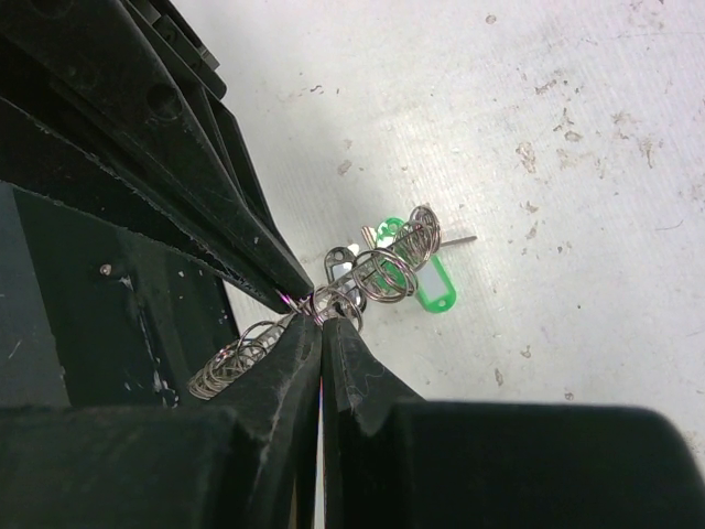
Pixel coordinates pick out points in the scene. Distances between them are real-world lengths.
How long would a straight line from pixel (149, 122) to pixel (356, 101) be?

The 3D distance between pixel (149, 122) and pixel (356, 101) comes to 241 millimeters.

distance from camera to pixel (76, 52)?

Pixel (76, 52) lies at roughly 99 millimeters from the camera.

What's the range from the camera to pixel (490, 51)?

In camera coordinates, pixel (490, 51) has a depth of 333 millimeters.

